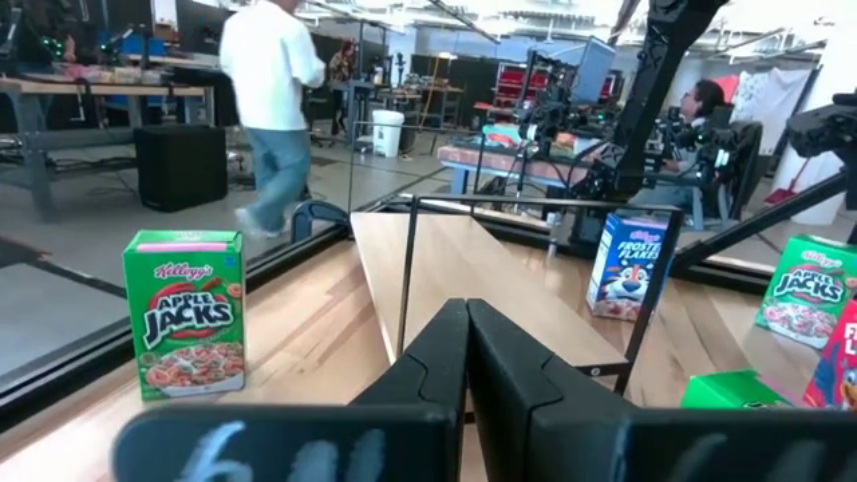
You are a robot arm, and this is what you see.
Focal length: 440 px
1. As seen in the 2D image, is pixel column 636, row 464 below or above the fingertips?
below
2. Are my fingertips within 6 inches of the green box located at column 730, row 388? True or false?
false
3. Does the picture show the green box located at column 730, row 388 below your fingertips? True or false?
true
